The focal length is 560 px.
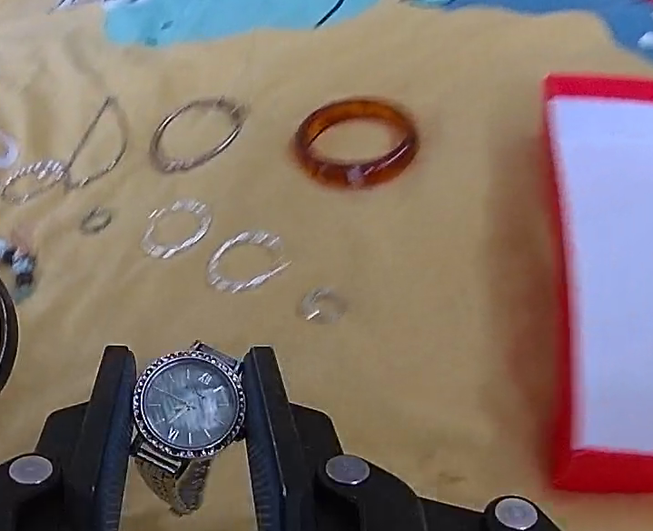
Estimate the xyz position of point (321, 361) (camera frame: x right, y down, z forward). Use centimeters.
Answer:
(-0.1, 4.1, 23.8)

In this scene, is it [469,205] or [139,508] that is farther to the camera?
[469,205]

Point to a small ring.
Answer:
[323,305]

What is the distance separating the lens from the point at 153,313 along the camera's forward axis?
0.269 meters

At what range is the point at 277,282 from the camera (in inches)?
10.73

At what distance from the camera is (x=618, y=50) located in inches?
13.60

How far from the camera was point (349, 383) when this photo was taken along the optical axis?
228mm

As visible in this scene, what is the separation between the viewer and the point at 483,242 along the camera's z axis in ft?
0.869

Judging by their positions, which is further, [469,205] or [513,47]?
[513,47]

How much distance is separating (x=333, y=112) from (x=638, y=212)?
0.651 ft

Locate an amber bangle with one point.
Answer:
[355,146]

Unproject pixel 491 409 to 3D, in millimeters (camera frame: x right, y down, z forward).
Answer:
(66, 56, 208)

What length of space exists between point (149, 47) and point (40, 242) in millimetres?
247

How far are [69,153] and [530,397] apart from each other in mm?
353

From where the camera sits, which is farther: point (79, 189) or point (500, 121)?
point (79, 189)

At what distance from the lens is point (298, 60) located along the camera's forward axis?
15.97 inches

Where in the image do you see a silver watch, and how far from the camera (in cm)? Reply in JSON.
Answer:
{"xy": [190, 410], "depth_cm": 10.7}

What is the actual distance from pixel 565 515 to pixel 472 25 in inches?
13.65

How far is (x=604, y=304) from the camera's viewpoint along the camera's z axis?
0.747 ft

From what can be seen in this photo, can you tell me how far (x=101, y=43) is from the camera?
0.510 metres
